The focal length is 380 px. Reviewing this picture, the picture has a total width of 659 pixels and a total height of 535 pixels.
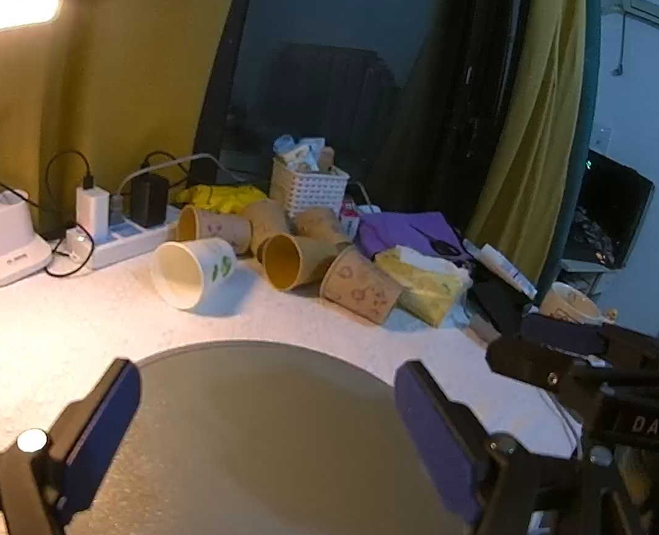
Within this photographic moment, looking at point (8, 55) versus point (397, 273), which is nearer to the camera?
point (8, 55)

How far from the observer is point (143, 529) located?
7.11 inches

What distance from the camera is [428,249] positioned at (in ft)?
2.117

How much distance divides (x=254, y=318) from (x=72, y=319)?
209 millimetres

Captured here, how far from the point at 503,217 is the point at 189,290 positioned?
3.529ft

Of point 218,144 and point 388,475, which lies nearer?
point 388,475

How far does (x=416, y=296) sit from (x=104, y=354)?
38.5 cm

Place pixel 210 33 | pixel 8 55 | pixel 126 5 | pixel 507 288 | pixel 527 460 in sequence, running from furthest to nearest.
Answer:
pixel 507 288 → pixel 210 33 → pixel 126 5 → pixel 8 55 → pixel 527 460

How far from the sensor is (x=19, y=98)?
29.8 centimetres

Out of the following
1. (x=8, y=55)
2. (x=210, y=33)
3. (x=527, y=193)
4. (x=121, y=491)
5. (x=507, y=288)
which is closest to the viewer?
(x=121, y=491)

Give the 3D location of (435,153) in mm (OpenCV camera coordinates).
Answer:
(358, -369, 1169)

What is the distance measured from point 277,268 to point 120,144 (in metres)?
0.274

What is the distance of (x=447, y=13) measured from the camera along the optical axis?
952 mm

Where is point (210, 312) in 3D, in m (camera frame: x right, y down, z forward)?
(-0.136, 0.052, 0.414)

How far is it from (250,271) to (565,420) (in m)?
0.477

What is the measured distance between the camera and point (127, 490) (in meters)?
0.201

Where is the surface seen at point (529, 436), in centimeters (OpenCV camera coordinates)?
(24.1, 19.0, 36.2)

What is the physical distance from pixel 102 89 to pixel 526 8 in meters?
1.349

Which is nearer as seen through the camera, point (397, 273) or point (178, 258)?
point (178, 258)

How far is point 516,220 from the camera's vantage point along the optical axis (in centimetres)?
113.7

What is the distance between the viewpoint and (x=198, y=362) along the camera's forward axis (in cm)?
33.8

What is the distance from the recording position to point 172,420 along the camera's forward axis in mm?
270

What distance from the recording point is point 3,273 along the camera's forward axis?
323mm
